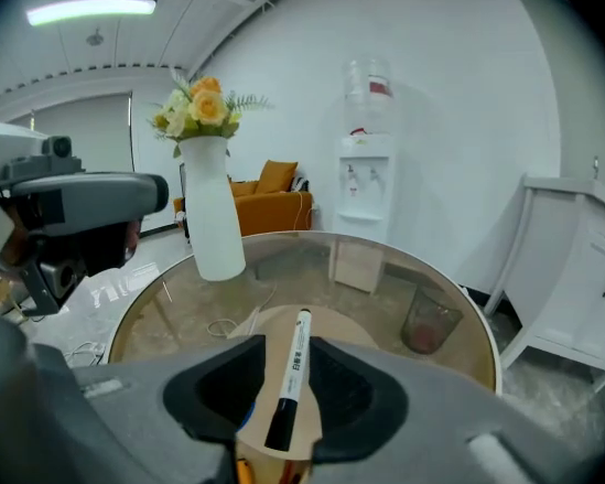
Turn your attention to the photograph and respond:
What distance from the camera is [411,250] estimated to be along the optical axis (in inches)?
39.90

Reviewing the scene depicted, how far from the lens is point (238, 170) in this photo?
1.880 meters

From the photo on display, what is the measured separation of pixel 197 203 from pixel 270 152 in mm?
1527

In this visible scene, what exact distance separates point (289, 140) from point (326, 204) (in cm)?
66.8

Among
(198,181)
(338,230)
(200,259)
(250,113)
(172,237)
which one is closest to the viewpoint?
(198,181)

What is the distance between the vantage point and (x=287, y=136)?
1.346 meters

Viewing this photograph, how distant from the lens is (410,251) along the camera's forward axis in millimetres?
1022

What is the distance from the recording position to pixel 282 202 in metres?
1.127

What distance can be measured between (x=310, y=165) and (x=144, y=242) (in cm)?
253.5

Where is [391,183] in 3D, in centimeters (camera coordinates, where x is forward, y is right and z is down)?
(73.1, 42.4, -27.9)

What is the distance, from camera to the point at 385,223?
78.7cm

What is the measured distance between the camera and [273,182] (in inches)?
53.92

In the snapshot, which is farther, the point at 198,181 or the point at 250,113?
the point at 250,113

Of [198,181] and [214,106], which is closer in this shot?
[214,106]

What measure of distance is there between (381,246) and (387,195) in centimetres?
43.4

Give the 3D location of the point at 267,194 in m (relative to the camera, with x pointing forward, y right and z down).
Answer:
(1.042, -0.225, -0.309)

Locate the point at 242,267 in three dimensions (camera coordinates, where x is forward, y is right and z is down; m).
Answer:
(0.308, -0.116, 0.049)

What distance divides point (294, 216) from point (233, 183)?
1.040 metres

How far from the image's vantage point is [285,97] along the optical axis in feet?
4.026

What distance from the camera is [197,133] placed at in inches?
7.53

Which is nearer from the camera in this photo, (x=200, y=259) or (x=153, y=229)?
(x=200, y=259)

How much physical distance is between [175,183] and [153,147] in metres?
0.756

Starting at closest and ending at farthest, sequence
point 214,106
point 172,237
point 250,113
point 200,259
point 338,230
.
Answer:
1. point 214,106
2. point 200,259
3. point 338,230
4. point 250,113
5. point 172,237
